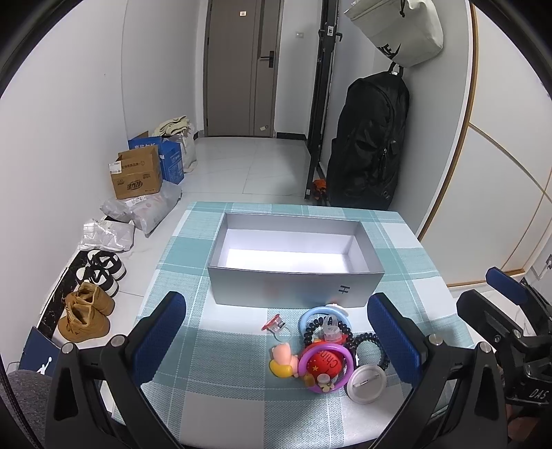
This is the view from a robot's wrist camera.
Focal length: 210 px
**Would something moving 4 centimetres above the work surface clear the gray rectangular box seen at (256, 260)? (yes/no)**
no

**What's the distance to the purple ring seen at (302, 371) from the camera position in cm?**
Maybe 16.1 centimetres.

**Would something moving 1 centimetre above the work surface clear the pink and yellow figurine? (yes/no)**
no

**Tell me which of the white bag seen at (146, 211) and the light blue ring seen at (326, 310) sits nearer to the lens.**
The nearer one is the light blue ring.

